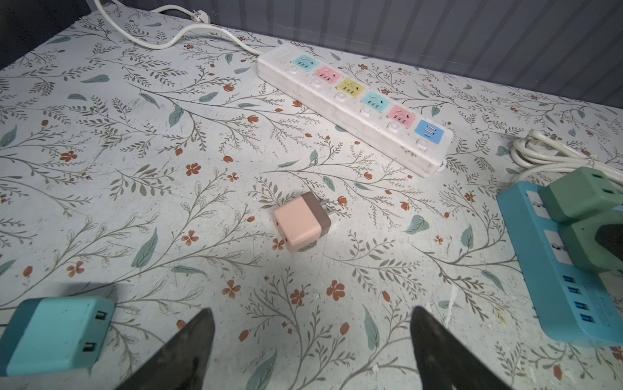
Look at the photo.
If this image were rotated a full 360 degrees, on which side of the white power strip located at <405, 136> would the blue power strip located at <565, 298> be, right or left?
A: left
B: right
B

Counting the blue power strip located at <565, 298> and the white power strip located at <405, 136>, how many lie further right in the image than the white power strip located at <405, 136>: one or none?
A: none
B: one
B

